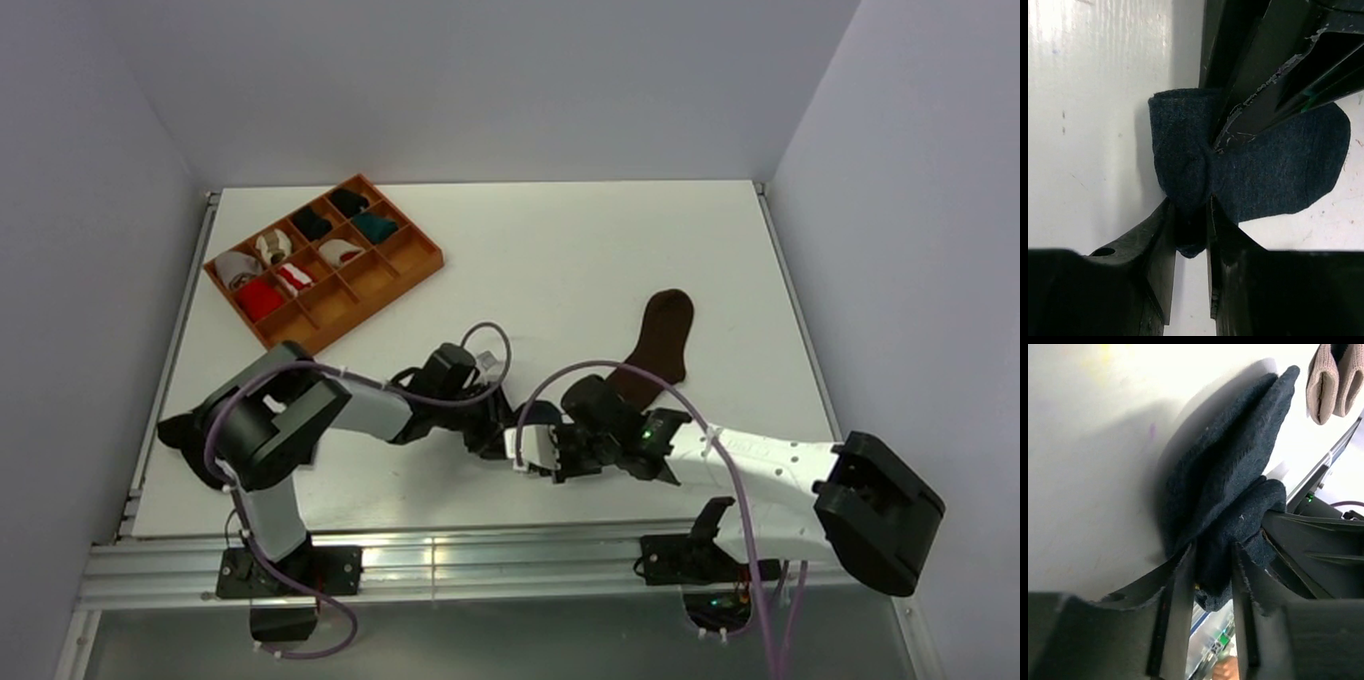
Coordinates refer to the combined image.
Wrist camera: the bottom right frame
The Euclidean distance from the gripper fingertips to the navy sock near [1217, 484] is 2.0 inches.
